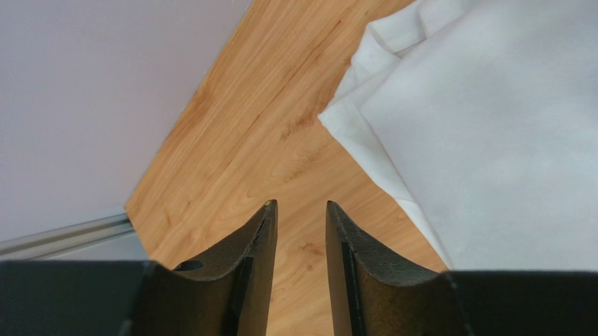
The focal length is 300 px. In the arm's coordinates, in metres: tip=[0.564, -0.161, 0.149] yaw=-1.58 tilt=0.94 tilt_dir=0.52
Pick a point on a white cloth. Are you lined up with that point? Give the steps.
White cloth: at (459, 115)
Where the gripper would land, going straight down: (383, 183)
Error right in the image ≈ 0.054 m
Error up in the image ≈ 0.051 m
Image right, in the arm's axes = (cos(yaw), sin(yaw)) = (cos(-1.58), sin(-1.58)) = (-0.009, -1.000)
Image up, in the arm's axes = (-sin(yaw), cos(yaw)) = (1.000, -0.009)
Move = error right × image right + error up × image up = 0.054 × (-0.009, -1.000) + 0.051 × (1.000, -0.009) = (0.051, -0.054) m
Target = tip + move = (0.564, -0.161) + (0.051, -0.054) = (0.615, -0.215) m
Length of the move = √(0.051² + (-0.054)²) = 0.074 m
Lined up (within 0.02 m)? 0.074 ≥ 0.02, so no
